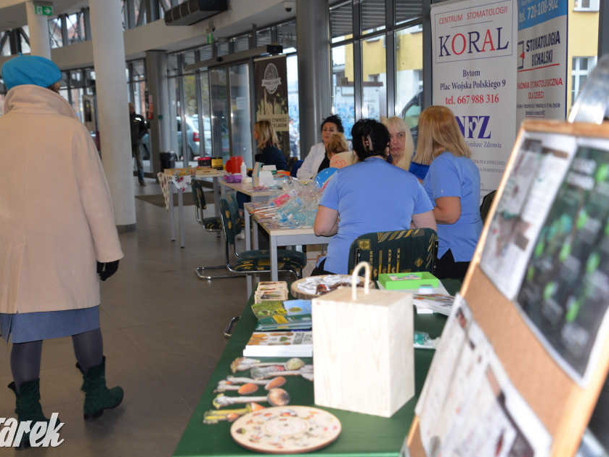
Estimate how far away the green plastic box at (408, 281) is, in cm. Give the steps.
Edge pixels: (378, 283), (439, 280)
Real size ≈ 20.2 cm
Apparent size = sqrt((439 - 378)^2 + (283 - 280)^2) = 61 px
Focal length ≈ 610 px
Distance = focal length * real size / apparent size = 610 * 20.2 / 61 = 202.0 cm
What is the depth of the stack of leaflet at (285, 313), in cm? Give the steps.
Edge pixels: (253, 312), (311, 310)
Real size ≈ 17.2 cm
Apparent size = sqrt((311 - 253)^2 + (312 - 310)^2) = 58 px
Distance = focal length * real size / apparent size = 610 * 17.2 / 58 = 180.9 cm
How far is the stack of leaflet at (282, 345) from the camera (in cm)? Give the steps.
Edge pixels: (245, 346), (313, 345)
Real size ≈ 17.0 cm
Apparent size = sqrt((313 - 245)^2 + (346 - 345)^2) = 68 px
Distance = focal length * real size / apparent size = 610 * 17.0 / 68 = 152.5 cm
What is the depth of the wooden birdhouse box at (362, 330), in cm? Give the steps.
Edge pixels: (362, 262), (366, 414)
Real size ≈ 29.6 cm
Apparent size = sqrt((366 - 362)^2 + (414 - 262)^2) = 152 px
Distance = focal length * real size / apparent size = 610 * 29.6 / 152 = 118.8 cm
